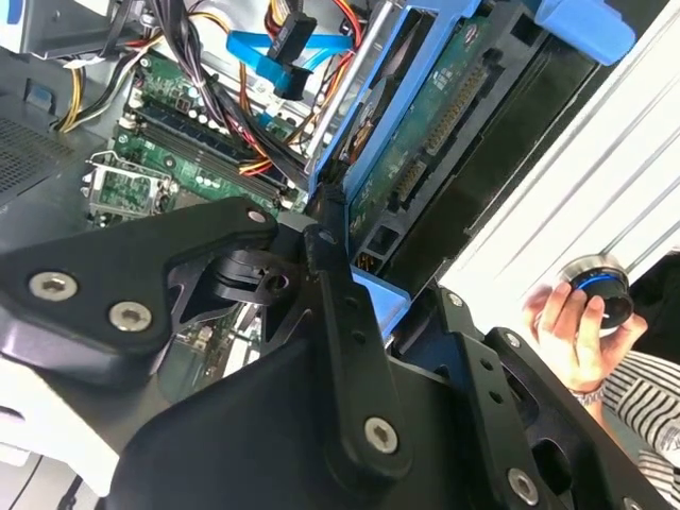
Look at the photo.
Query: depth of the round knob at (597, 287)
Result: 42.3 cm
Query: Compare the depth of the spot at pixel (374, 48) and the spot at pixel (430, 369); which is closer to the camera?
Result: the spot at pixel (430, 369)
Query: i need the depth for the spot at pixel (154, 232)
Result: 8.5 cm
Query: Depth estimate for the disk at (425, 138), please.
Result: 11.2 cm
